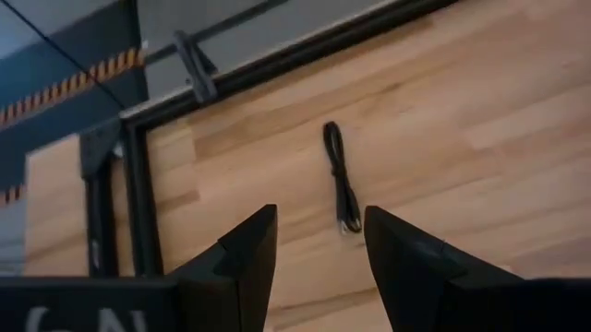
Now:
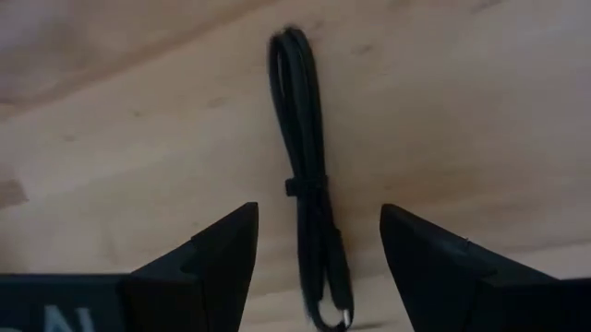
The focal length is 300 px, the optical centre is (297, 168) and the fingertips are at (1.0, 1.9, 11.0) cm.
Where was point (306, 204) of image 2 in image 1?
[338, 178]
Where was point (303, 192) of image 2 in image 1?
[338, 175]
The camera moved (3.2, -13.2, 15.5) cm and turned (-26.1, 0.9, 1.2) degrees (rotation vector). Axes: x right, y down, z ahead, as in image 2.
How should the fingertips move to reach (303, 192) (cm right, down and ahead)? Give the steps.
In image 1: (338, 175)
Lens distortion: small
Corrected for the turn = (338, 175) rotated by (26.1, -0.9, -1.2) degrees = (336, 29)
Shift in y = 29 - 192 = -163 px
Pixels from centre = 29 - 168 = -139 px
Depth = (focal length * move down - pixels from centre * move ahead) / shift = (300 * (-13.2) - (-139) * 15.5) / (-163) = (-3960 - (-2154.5)) / (-163) = -1805.5 / (-163) = 11.1 cm
Right of the camera = (x - centre x) * depth / focal length = (303 - 297) * 11.1 / 300 = 0.2 cm
Down from the camera = (y - centre y) * depth / focal length = (192 - 168) * 11.1 / 300 = 0.9 cm
Offset = (right, down, depth) - fingertips = (0.2, 0.9, 11.1) - (1.0, 1.9, 11.0) = (-0.8, -1.0, 0.1) cm
Between the fingers? yes
